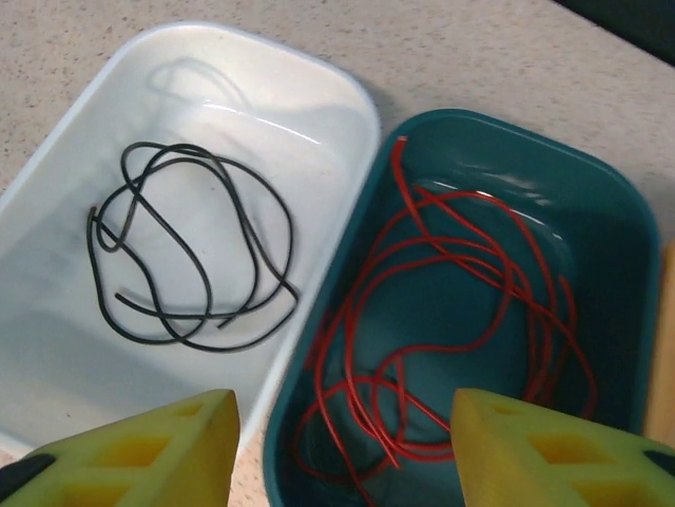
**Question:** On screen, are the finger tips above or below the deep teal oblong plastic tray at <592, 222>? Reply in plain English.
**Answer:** The finger tips appear below the deep teal oblong plastic tray at <592, 222> in the image.

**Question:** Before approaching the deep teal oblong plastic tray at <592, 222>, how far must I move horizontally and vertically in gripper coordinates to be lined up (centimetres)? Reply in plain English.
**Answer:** The sideways and vertical offset from the gripper's axis to the deep teal oblong plastic tray at <592, 222> is 16.0 cm to the right and 2.3 cm down.

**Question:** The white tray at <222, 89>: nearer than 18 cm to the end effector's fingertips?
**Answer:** Nope.

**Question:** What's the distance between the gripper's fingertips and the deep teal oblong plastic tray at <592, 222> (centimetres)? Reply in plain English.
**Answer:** The deep teal oblong plastic tray at <592, 222> is 24.0 cm away.

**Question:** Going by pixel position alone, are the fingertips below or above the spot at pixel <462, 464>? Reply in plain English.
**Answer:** In the shot, the fingertips are above the spot at pixel <462, 464>.

